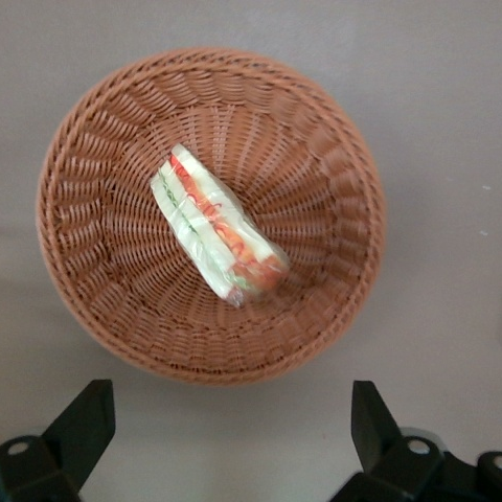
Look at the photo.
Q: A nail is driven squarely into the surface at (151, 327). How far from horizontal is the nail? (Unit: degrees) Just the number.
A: 27
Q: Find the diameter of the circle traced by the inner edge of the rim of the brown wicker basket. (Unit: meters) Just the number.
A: 0.272
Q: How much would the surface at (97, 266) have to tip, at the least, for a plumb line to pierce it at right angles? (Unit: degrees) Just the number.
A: 59
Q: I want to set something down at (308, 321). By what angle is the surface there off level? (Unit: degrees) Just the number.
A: 60
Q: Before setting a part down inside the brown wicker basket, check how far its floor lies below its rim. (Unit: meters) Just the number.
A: 0.044
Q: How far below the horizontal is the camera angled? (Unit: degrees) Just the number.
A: 71
